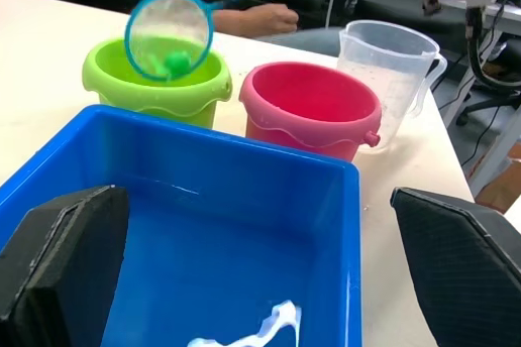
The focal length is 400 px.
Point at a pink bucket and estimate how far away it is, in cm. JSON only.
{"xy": [303, 107], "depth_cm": 37.5}
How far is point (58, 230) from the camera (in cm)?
6.7
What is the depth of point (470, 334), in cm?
7.0
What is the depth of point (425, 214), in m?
0.086
